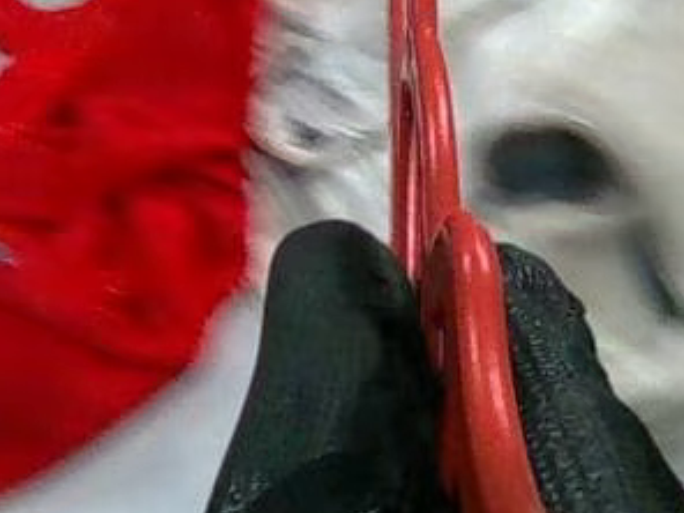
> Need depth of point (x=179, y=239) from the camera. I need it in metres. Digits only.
0.340
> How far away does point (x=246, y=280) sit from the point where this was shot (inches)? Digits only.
13.6
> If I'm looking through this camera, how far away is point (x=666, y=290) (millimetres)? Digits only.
290
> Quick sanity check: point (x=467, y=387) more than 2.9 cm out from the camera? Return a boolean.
True
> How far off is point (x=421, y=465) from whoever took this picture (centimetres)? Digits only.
6.5
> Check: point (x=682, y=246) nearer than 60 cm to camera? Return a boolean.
True
